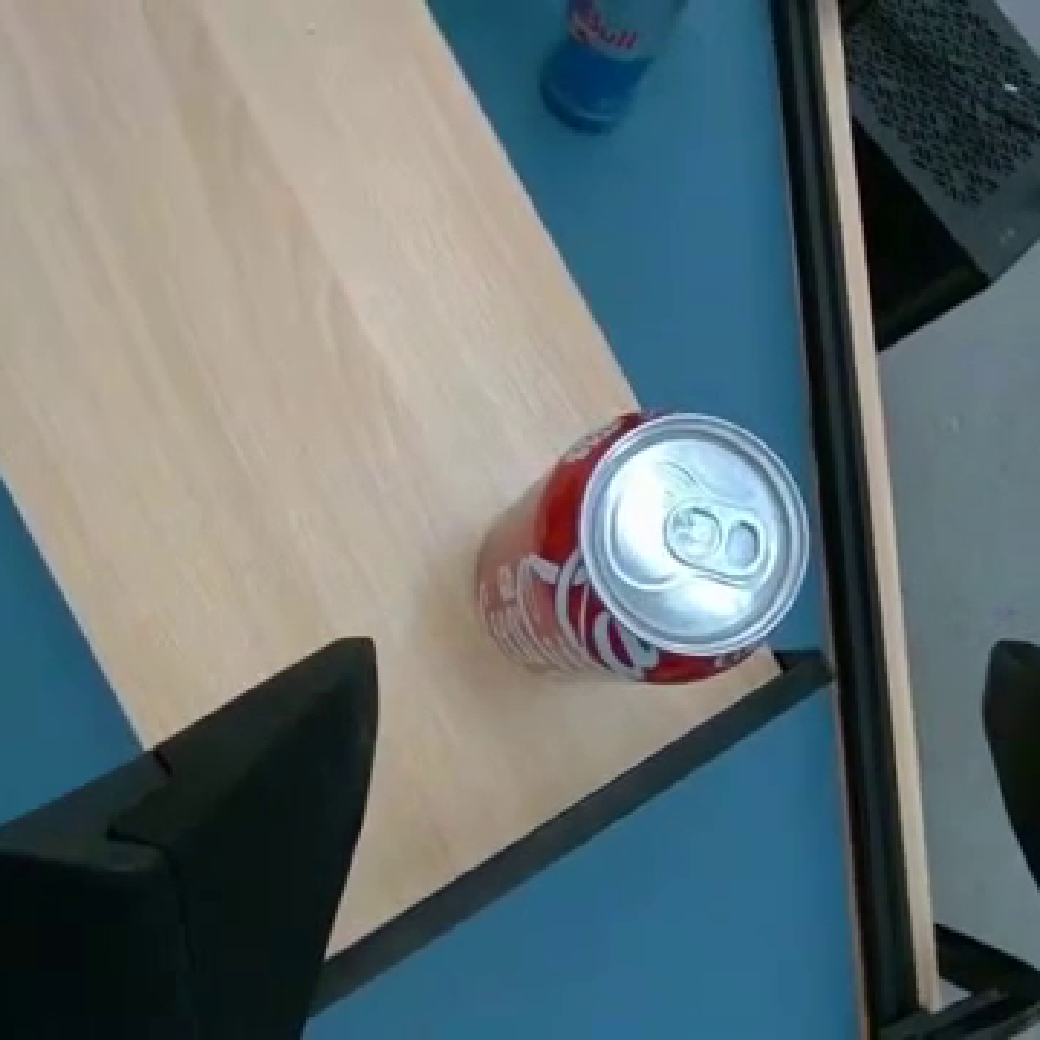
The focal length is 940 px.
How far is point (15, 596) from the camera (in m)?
0.39
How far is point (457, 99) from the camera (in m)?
0.34
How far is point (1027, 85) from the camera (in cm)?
94.1
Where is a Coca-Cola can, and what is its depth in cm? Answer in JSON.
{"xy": [645, 553], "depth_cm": 20.2}
